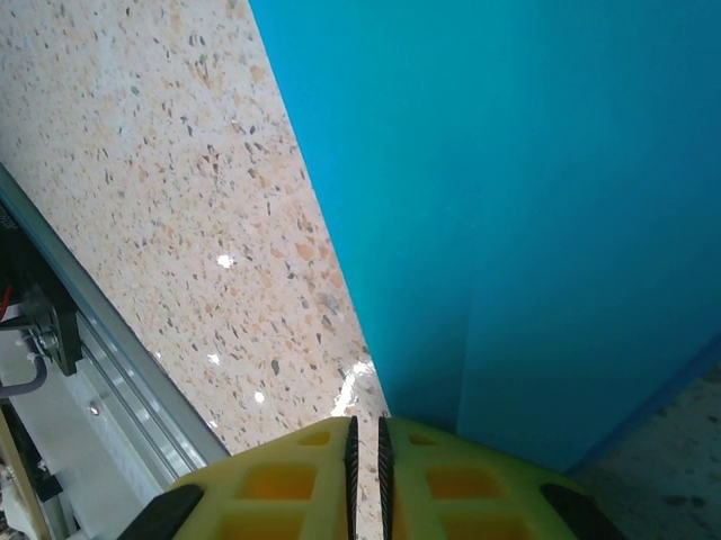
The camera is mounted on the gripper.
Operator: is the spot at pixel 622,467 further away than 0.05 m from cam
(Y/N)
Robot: Y
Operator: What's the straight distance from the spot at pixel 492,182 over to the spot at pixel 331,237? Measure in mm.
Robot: 36 mm
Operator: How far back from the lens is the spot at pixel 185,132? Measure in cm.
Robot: 11.6 cm
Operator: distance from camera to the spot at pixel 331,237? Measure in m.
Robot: 0.089 m
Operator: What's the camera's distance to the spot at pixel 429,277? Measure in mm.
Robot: 77 mm
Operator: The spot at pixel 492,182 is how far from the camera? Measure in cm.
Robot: 6.4 cm
